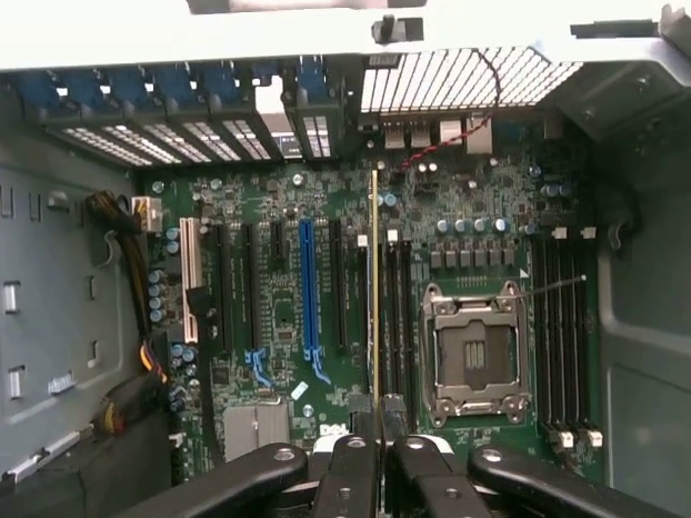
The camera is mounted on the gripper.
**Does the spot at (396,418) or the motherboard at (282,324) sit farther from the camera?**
The motherboard at (282,324)

